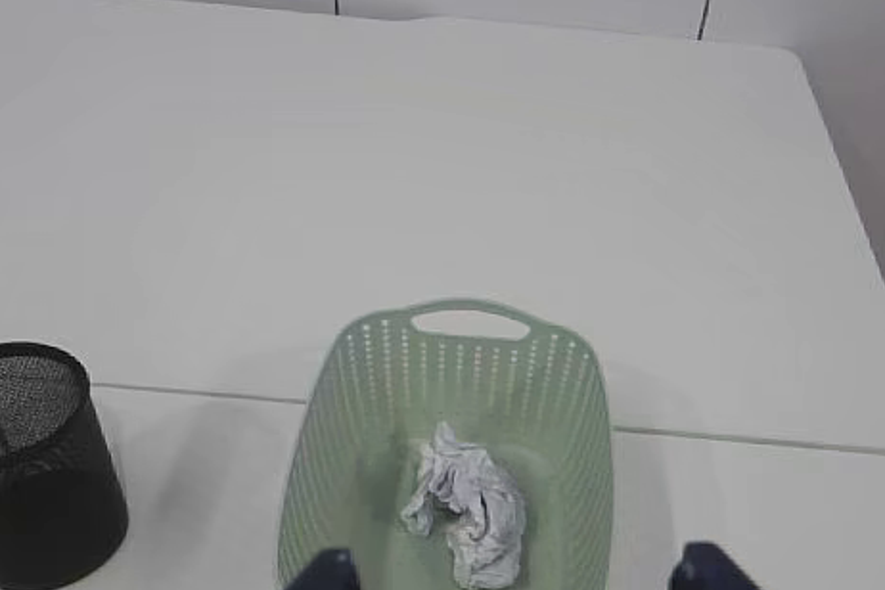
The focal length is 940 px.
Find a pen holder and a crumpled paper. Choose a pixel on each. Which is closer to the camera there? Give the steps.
Pen holder: at (18, 466), depth ≈ 43.6 cm
Crumpled paper: at (464, 508), depth ≈ 49.3 cm
Depths: 43.6 < 49.3
Answer: pen holder
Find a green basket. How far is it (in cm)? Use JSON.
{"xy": [566, 433], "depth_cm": 55.9}
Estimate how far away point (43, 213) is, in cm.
73.4
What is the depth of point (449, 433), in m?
0.537
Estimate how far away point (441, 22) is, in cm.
103.3
